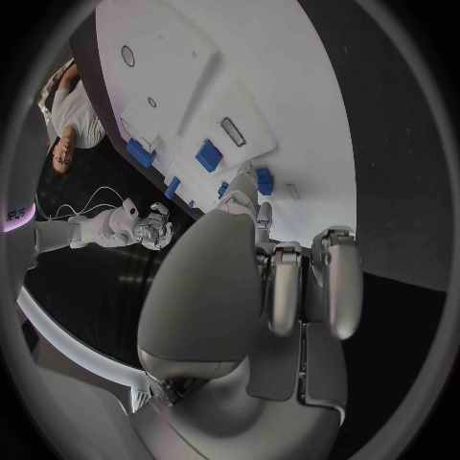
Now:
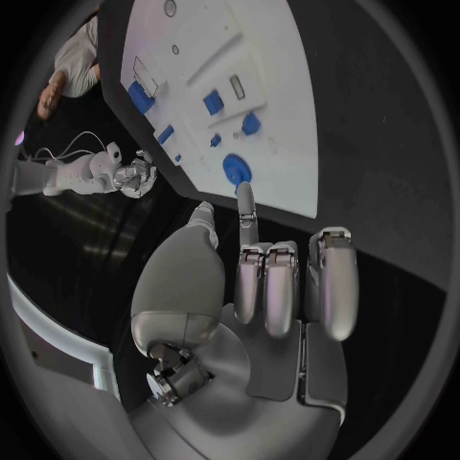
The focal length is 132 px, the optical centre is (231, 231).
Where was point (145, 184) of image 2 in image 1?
[163, 238]
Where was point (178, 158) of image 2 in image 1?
[192, 203]
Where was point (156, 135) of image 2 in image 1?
[167, 184]
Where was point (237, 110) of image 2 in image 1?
[240, 160]
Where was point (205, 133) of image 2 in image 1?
[212, 182]
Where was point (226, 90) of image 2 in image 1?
[220, 138]
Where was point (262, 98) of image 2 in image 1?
[269, 140]
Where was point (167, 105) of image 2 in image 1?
[167, 157]
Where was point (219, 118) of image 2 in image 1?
[222, 168]
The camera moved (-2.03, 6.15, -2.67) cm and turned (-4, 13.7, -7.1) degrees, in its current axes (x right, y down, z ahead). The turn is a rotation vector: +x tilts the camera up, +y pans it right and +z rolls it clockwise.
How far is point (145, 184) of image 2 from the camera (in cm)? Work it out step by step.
Match in image 1: (163, 238)
Lens distortion: too large to triangulate
Estimated depth ≈ 29.2 cm
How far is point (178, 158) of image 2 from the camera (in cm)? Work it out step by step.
Match in image 1: (192, 203)
Lens distortion: too large to triangulate
Estimated depth ≈ 29.3 cm
